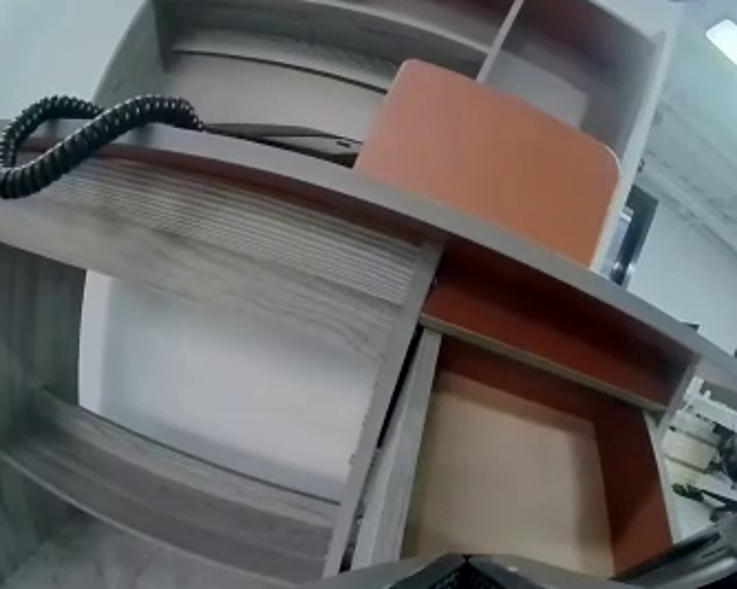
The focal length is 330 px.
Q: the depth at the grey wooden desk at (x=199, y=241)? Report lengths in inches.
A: 8.1in
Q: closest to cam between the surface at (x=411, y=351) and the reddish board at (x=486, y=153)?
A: the reddish board at (x=486, y=153)
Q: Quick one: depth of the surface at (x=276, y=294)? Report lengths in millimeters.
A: 201mm
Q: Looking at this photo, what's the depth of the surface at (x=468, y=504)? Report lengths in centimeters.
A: 17.1cm
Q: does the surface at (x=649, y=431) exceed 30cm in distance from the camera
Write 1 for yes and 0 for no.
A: 0
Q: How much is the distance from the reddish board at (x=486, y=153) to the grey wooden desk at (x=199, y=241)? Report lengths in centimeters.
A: 17.0cm
